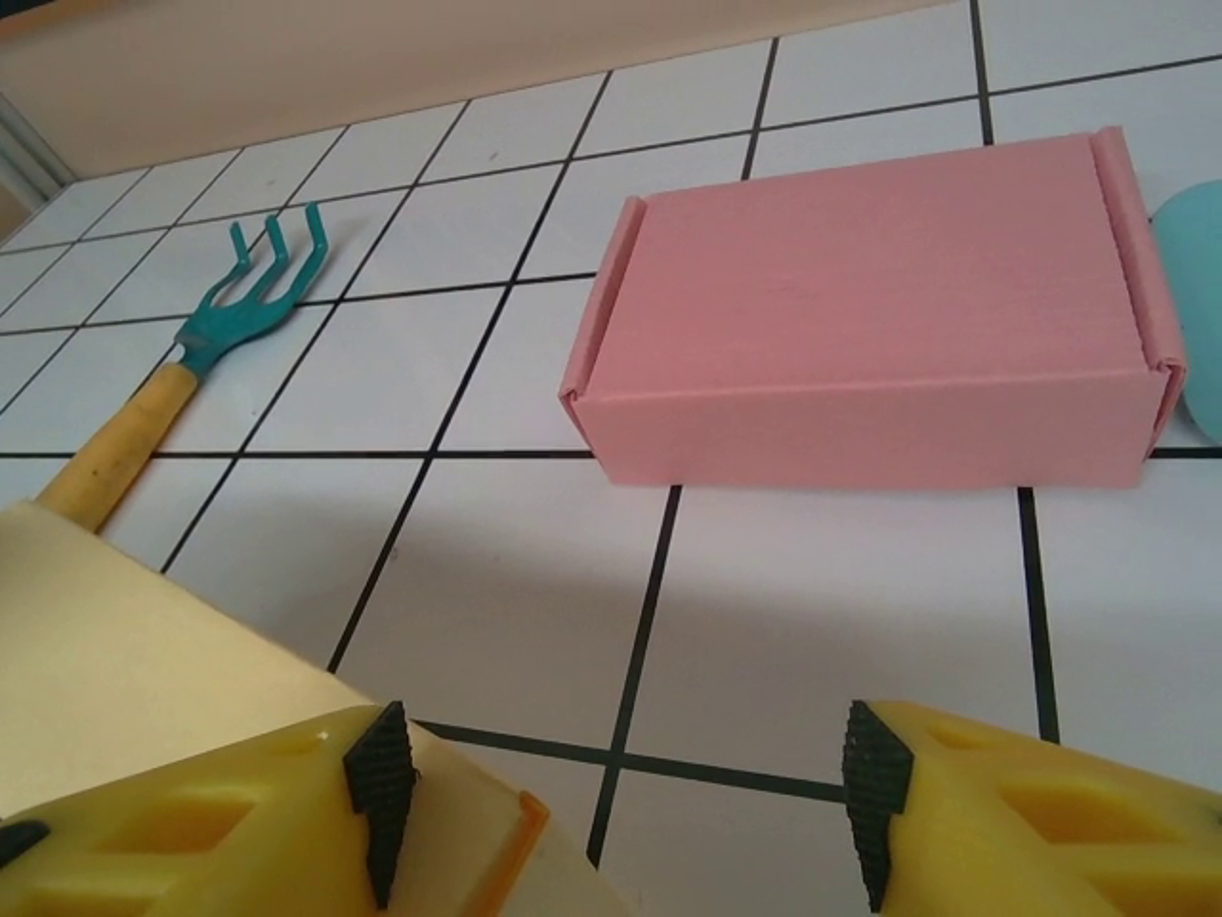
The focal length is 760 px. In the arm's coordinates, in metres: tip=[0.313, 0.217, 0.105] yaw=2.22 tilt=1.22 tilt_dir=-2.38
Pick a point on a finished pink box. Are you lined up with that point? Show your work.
Finished pink box: at (948, 319)
Where the gripper would land, going straight down: (760, 915)
Gap right in the picture ≈ 0.073 m
Gap up in the picture ≈ 0.121 m
Picture right, in the arm's axes = (cos(yaw), sin(yaw)) = (cos(2.22), sin(2.22)) = (-0.605, 0.797)
Picture up, in the arm's axes = (-sin(yaw), cos(yaw)) = (-0.797, -0.605)
Move = gap right × picture right + gap up × picture up = 0.073 × (-0.605, 0.797) + 0.121 × (-0.797, -0.605) = (-0.141, -0.015) m
Goal = tip + move = (0.313, 0.217) + (-0.141, -0.015) = (0.172, 0.202) m
Distance to move = √((-0.141)² + (-0.015)²) = 0.142 m
Lined up (within 0.02 m)? 0.142 ≥ 0.02, so no
